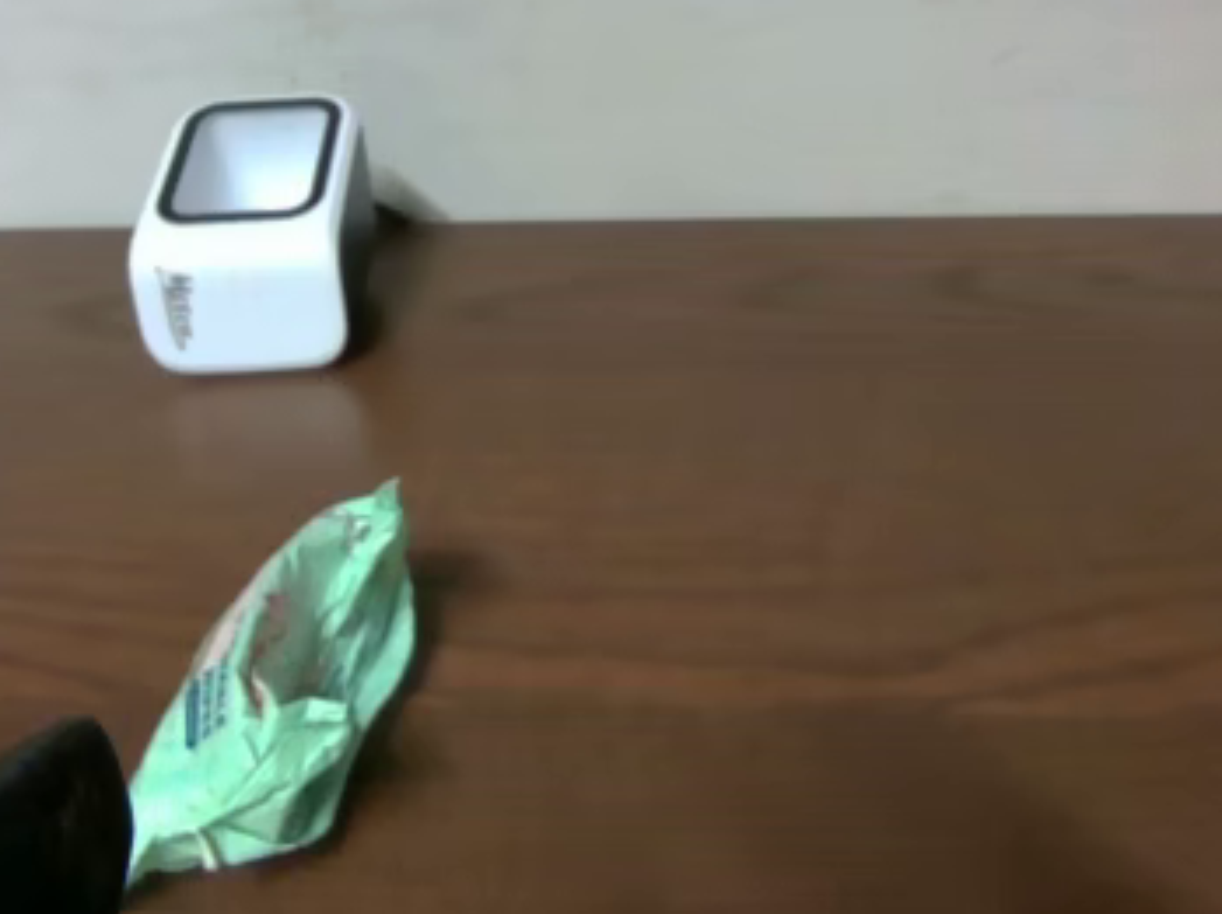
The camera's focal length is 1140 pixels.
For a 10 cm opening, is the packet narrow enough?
Yes.
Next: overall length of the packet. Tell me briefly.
Roughly 10.9 cm at its longest.
